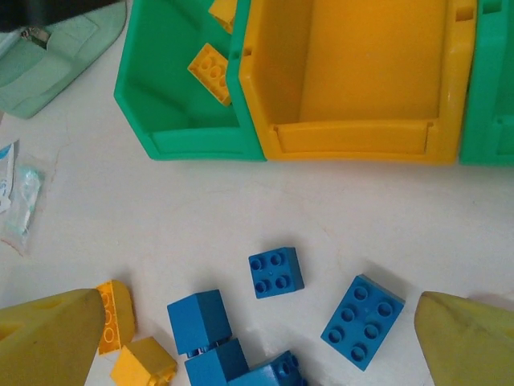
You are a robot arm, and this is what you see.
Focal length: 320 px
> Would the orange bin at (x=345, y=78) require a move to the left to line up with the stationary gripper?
Yes
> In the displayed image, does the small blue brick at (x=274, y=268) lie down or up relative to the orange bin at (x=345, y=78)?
Down
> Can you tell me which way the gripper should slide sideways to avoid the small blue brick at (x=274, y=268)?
Left
